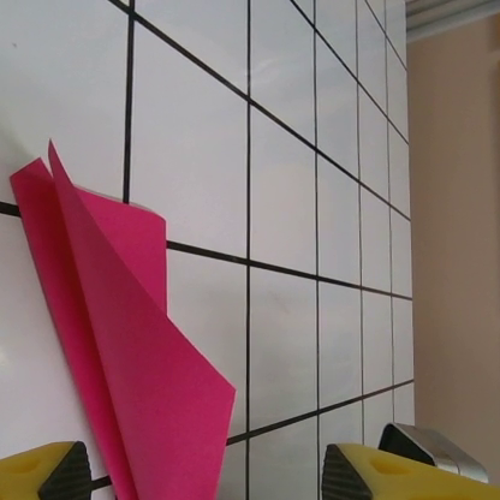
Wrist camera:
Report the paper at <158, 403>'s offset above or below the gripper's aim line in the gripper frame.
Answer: Down 3.2 centimeters
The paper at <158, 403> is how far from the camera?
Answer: ~16.0 centimeters
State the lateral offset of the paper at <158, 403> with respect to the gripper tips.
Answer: Left 1.6 centimeters
